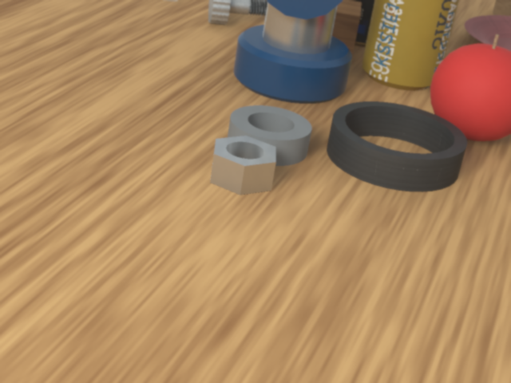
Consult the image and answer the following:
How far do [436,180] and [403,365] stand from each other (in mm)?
196

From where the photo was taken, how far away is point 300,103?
71.5 centimetres

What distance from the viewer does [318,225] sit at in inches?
21.65

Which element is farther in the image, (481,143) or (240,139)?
(481,143)

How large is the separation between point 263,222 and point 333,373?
0.447 ft

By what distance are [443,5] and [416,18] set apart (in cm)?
2.4

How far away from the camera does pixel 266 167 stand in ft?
1.87

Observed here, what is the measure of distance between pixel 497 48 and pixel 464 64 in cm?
3.2

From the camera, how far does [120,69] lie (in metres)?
0.72

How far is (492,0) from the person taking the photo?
3.547 ft

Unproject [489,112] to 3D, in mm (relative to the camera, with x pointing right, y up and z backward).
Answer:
(166, 56, -659)

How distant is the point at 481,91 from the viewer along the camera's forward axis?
0.66 metres

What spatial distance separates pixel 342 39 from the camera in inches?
31.48

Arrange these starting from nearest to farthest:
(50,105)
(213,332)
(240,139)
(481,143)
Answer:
1. (213,332)
2. (240,139)
3. (50,105)
4. (481,143)

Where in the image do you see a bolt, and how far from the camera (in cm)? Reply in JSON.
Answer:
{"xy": [234, 6], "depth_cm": 84.8}

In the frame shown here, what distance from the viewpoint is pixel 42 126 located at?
61.6 cm

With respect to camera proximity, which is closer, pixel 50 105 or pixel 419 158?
pixel 419 158

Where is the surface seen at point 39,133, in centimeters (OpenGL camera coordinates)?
(-14.1, 3.8, -60.6)
